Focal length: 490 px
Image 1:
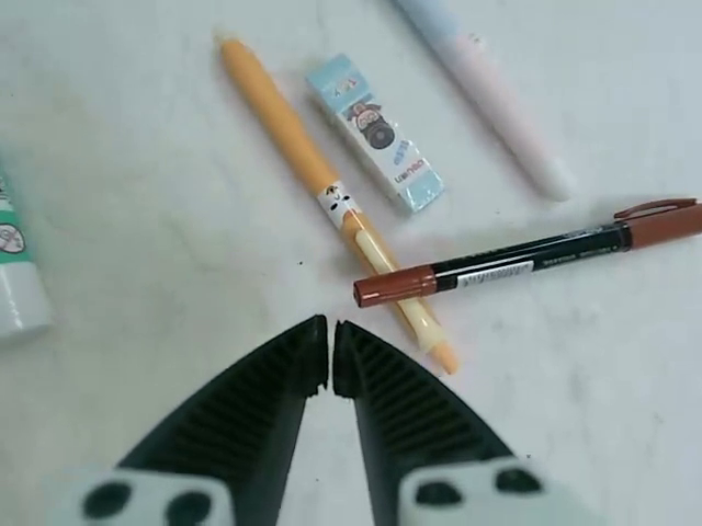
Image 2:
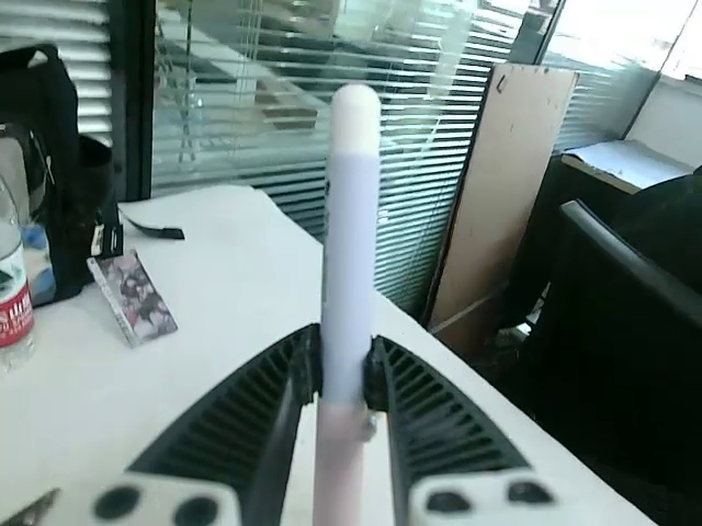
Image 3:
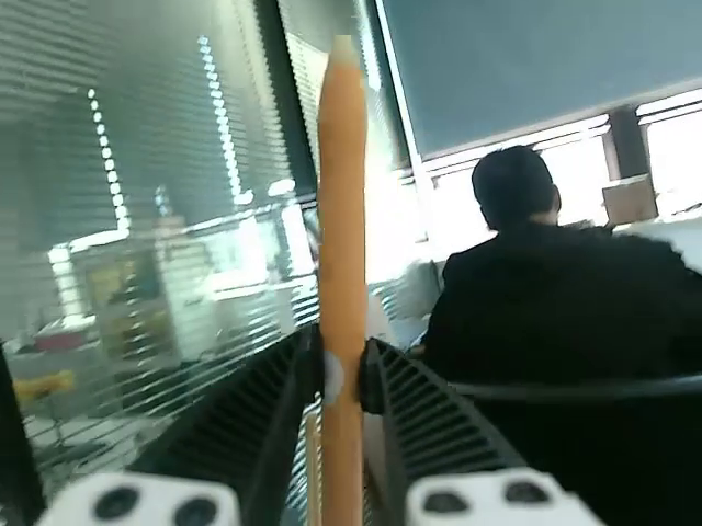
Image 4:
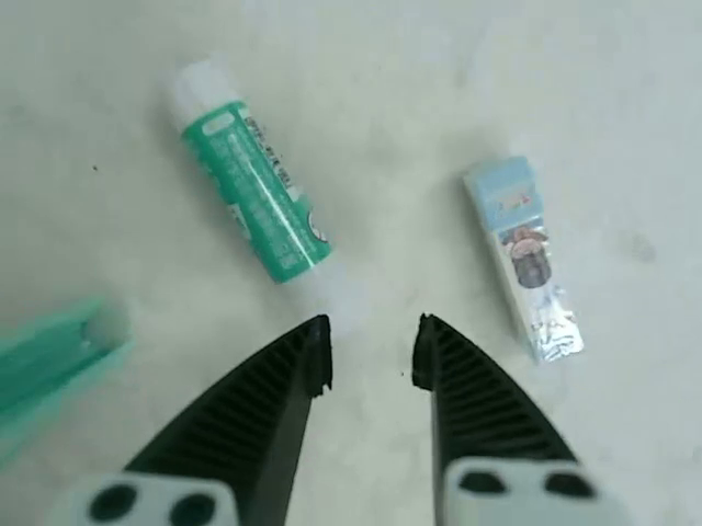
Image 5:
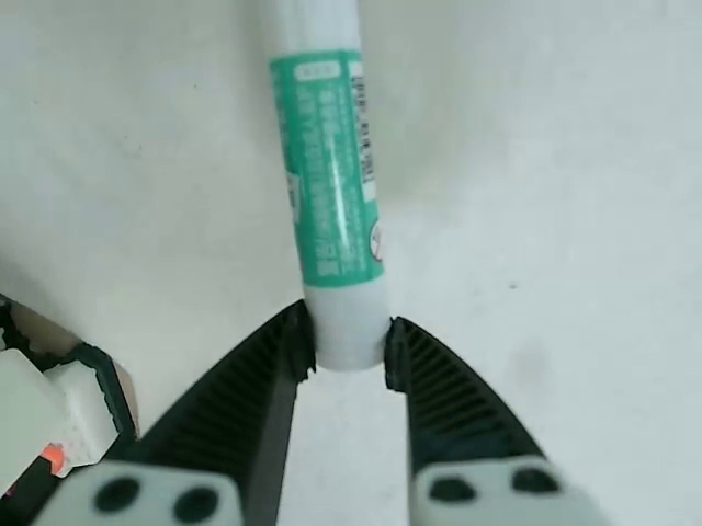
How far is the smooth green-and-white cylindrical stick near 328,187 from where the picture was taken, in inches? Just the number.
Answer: 4.4
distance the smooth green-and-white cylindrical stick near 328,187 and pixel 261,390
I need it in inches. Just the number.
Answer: 1.8
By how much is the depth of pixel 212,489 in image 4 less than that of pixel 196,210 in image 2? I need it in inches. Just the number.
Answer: 23.6
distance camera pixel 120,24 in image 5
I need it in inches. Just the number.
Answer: 5.5
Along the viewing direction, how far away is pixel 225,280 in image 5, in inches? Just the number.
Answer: 7.0
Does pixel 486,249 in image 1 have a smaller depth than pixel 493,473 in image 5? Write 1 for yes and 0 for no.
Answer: 0
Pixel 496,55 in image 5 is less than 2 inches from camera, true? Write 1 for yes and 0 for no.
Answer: 0
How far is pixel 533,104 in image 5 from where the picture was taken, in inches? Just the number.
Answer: 4.8
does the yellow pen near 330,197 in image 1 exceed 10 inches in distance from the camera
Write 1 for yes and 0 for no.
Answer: 0
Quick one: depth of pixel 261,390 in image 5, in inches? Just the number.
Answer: 3.9
